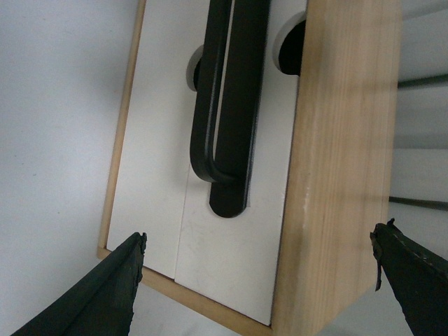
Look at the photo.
> Depth ordering question: pixel (70,180) in front of the handle @ (231,105) relative to the camera?
no
> does pixel (93,108) sit closer to the lens than pixel (333,150) does
no
> how far between the handle @ (231,105) and pixel (178,198)
[millimeters] Digits only.
82
